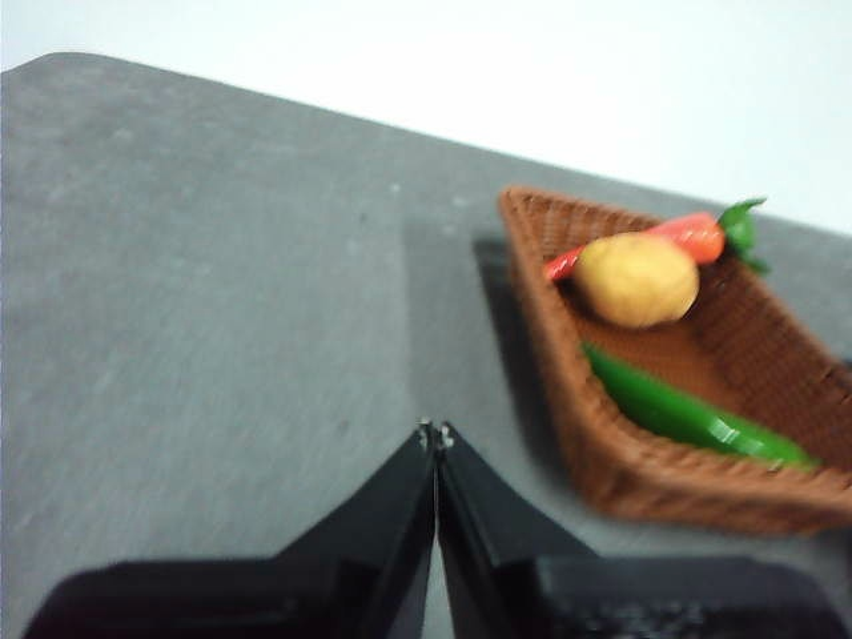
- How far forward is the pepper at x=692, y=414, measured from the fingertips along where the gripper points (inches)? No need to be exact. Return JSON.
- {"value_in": 7}
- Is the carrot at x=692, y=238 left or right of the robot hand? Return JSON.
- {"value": "right"}
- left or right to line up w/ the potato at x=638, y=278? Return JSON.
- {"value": "right"}
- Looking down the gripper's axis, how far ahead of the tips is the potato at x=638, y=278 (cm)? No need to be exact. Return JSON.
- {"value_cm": 28}
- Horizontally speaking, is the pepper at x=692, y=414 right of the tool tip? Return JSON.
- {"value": true}
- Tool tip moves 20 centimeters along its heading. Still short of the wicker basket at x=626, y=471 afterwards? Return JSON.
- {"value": false}
